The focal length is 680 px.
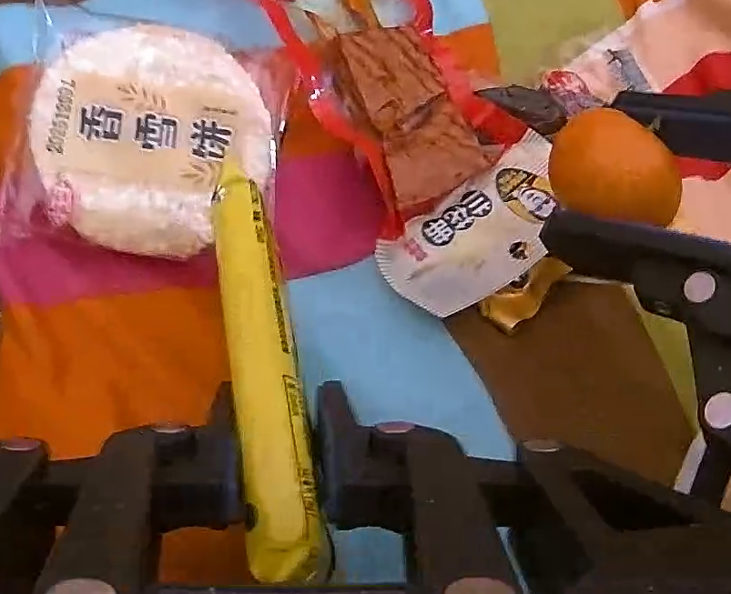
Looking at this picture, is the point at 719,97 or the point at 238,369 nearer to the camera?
the point at 238,369

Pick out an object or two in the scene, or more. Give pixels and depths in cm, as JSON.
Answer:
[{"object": "yellow biscuit packet", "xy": [266, 366], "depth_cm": 12.5}, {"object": "round rice cracker pack", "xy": [143, 143], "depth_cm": 17.8}, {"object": "red jerky pouch", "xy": [366, 56], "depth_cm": 21.7}]

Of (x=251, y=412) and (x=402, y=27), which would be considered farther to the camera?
(x=402, y=27)

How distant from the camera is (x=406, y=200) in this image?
20.8 cm

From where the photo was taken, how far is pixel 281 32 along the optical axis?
207mm

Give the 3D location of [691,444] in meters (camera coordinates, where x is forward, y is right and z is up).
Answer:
(0.185, 0.098, -0.045)

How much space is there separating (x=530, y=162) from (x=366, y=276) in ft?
0.228

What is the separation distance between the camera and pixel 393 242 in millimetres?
206

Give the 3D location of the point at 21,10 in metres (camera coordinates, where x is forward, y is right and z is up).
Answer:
(0.203, -0.120, 0.101)

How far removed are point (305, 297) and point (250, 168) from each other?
4.1 cm

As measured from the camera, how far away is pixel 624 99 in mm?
165

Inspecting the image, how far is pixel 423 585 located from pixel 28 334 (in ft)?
0.456

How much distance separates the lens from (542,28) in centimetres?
26.1

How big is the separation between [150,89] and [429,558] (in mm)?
157

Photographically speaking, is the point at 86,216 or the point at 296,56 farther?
the point at 296,56

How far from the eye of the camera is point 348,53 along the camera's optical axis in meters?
0.215

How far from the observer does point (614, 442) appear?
0.178m

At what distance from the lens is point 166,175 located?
18.0 cm
